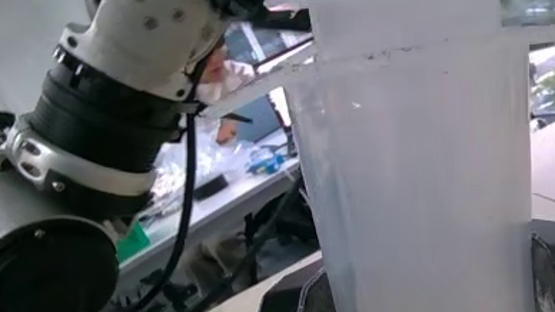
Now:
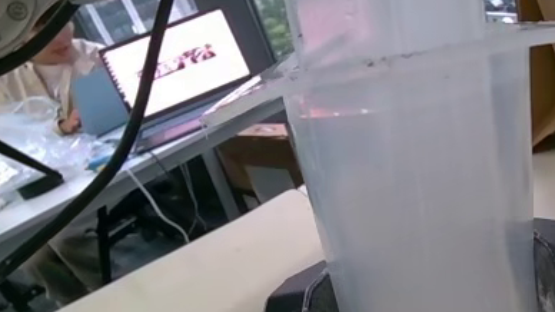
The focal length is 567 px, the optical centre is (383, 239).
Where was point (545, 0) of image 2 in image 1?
out of view
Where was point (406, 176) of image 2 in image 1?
moved
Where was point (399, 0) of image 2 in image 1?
moved
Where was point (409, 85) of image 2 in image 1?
moved
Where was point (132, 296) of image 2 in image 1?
hidden
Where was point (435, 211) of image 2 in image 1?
moved
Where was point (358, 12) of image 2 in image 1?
moved
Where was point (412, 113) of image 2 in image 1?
moved
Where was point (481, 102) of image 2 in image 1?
moved
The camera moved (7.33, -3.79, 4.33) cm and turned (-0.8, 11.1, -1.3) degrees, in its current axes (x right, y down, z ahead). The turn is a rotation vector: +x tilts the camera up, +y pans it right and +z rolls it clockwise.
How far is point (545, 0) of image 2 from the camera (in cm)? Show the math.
Same point in image 1: out of view, so can't triangulate
Depth by eye ≈ 42.6 cm
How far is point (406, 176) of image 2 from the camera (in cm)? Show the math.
Same point in image 1: it moved, so can't triangulate
Depth by eye ≈ 7.7 cm
